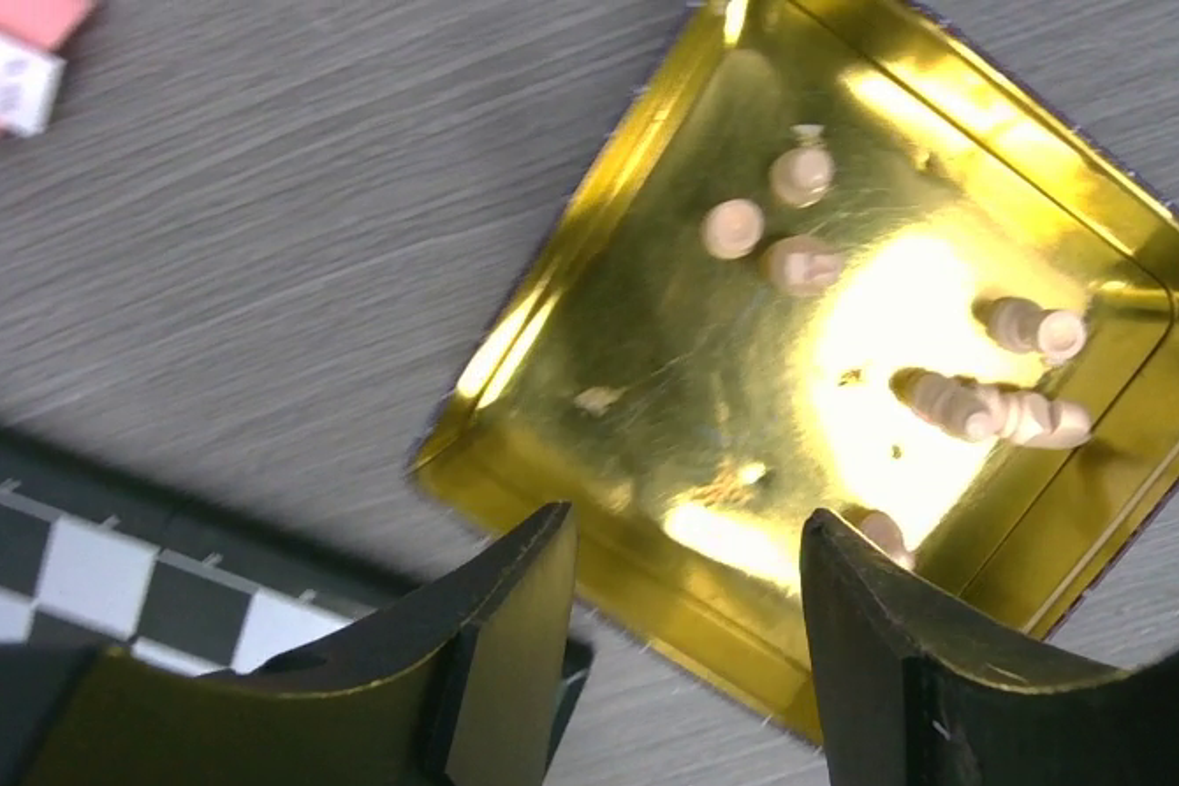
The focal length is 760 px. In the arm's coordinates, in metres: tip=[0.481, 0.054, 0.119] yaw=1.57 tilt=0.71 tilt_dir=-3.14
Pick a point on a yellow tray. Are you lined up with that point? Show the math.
Yellow tray: pixel (673, 400)
Where the gripper would land if it went straight down: (688, 438)
Error right in the picture ≈ -0.004 m
Error up in the picture ≈ 0.012 m
Picture right, in the arm's axes = (cos(yaw), sin(yaw)) = (cos(1.57), sin(1.57)) = (0.001, 1.000)
Picture up, in the arm's axes = (-sin(yaw), cos(yaw)) = (-1.000, 0.001)
Move = error right × picture right + error up × picture up = -0.004 × (0.001, 1.000) + 0.012 × (-1.000, 0.001) = (-0.012, -0.004) m
Target = tip + move = (0.481, 0.054) + (-0.012, -0.004) = (0.469, 0.050) m
Distance to move = √((-0.012)² + (-0.004)²) = 0.013 m
Lined up (within 0.02 m)? 0.013 < 0.02, so yes
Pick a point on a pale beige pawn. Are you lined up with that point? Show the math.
Pale beige pawn: pixel (736, 218)
Where the gripper would land if it went straight down: (688, 438)
Error right in the picture ≈ 0.014 m
Error up in the picture ≈ 0.064 m
Picture right, in the arm's axes = (cos(yaw), sin(yaw)) = (cos(1.57), sin(1.57)) = (0.001, 1.000)
Picture up, in the arm's axes = (-sin(yaw), cos(yaw)) = (-1.000, 0.001)
Move = error right × picture right + error up × picture up = 0.014 × (0.001, 1.000) + 0.064 × (-1.000, 0.001) = (-0.064, 0.014) m
Target = tip + move = (0.481, 0.054) + (-0.064, 0.014) = (0.417, 0.068) m
Distance to move = √((-0.064)² + 0.014²) = 0.066 m
Lined up (within 0.02 m)? 0.066 ≥ 0.02, so no
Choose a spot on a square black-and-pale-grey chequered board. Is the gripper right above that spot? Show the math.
Square black-and-pale-grey chequered board: pixel (67, 581)
Where the gripper would land if it went straight down: (688, 438)
Error right in the picture ≈ -0.198 m
Error up in the picture ≈ -0.045 m
Picture right, in the arm's axes = (cos(yaw), sin(yaw)) = (cos(1.57), sin(1.57)) = (0.001, 1.000)
Picture up, in the arm's axes = (-sin(yaw), cos(yaw)) = (-1.000, 0.001)
Move = error right × picture right + error up × picture up = -0.198 × (0.001, 1.000) + (-0.045) × (-1.000, 0.001) = (0.045, -0.198) m
Target = tip + move = (0.481, 0.054) + (0.045, -0.198) = (0.526, -0.144) m
Distance to move = √(0.045² + (-0.198)²) = 0.203 m
Lined up (within 0.02 m)? 0.203 ≥ 0.02, so no
